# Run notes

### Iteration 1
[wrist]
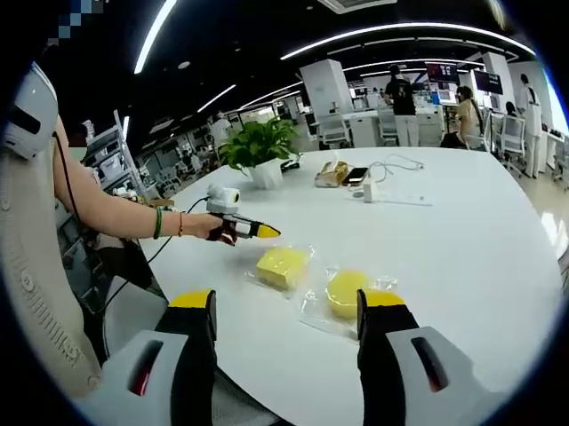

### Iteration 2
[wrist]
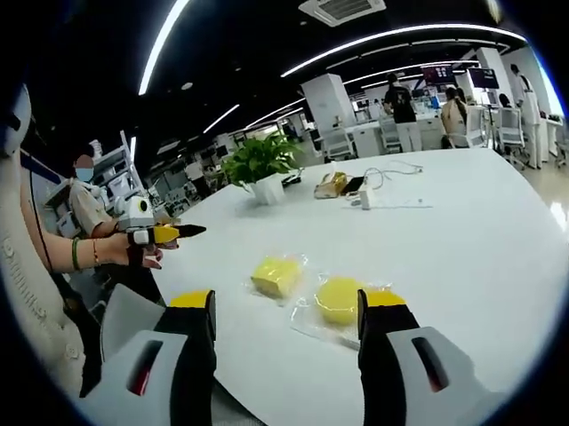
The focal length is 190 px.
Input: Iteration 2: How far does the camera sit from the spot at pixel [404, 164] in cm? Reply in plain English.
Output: 73.9 cm.
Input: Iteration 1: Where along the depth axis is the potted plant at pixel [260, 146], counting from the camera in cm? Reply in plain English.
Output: About 73.8 cm.
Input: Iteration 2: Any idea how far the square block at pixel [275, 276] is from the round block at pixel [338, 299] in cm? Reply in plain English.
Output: Around 14.5 cm.
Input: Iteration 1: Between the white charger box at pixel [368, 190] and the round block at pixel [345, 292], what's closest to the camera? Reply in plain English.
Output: The round block sits closer.
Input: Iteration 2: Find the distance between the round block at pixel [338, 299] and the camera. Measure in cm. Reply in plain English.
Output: That's 25.6 cm.
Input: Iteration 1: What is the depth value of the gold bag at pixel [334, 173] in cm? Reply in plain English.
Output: Roughly 66.8 cm from the viewpoint.
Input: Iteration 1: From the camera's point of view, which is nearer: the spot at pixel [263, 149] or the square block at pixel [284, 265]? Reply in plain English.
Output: I'd say the square block at pixel [284, 265].
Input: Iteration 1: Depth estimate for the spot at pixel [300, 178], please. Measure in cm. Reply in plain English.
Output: Around 88.5 cm.
